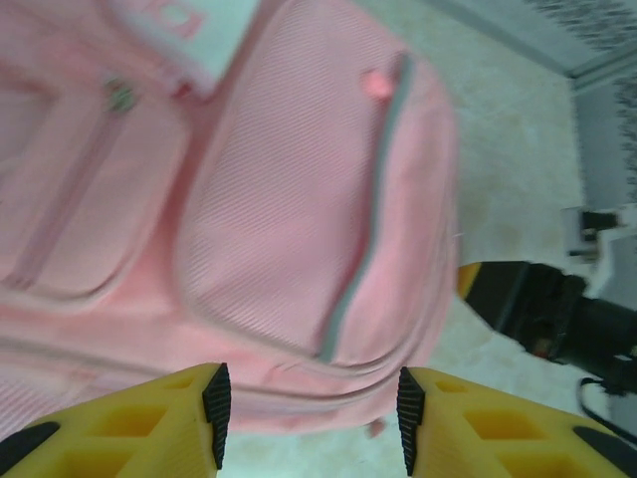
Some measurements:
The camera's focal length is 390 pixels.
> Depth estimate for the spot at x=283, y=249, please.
about 207 mm
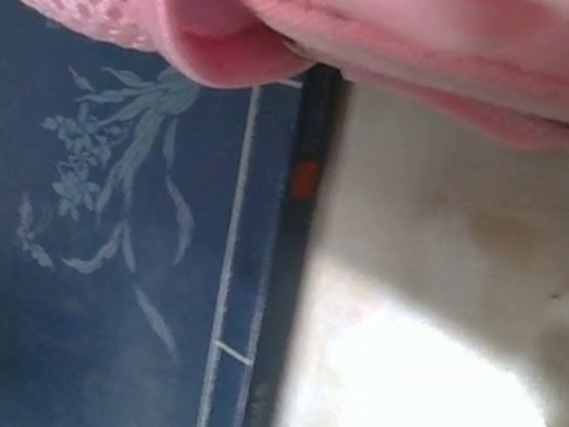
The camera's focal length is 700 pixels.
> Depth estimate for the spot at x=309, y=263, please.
about 125 mm
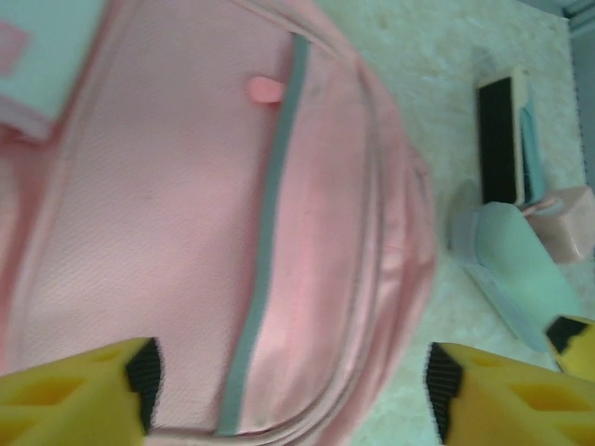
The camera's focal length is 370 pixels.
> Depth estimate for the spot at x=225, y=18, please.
about 201 mm
